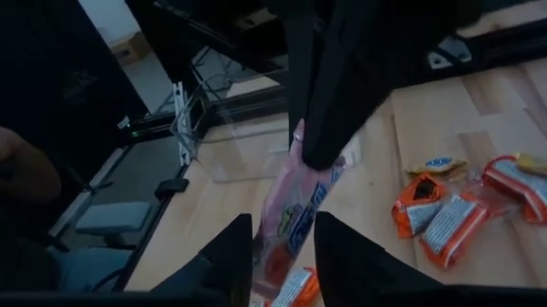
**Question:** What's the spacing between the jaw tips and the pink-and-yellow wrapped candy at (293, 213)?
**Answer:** 8 mm

